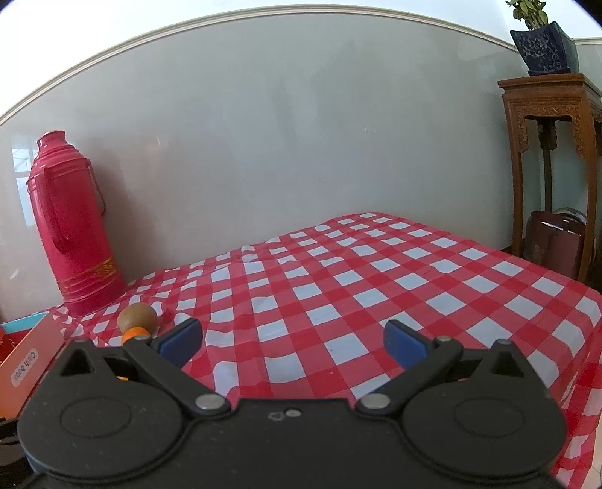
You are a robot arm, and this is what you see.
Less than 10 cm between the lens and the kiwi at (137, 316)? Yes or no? No
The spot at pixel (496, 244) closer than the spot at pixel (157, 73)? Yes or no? No
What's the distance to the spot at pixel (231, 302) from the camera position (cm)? Approx. 36.3 cm
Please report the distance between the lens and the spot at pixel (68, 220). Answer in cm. Approx. 37.5 cm
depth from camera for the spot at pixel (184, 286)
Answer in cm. Approx. 43.9 cm
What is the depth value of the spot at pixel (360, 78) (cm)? Approx. 56.8 cm
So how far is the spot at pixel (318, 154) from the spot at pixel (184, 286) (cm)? Approx. 39.8 cm
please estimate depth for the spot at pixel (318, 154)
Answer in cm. Approx. 60.0 cm
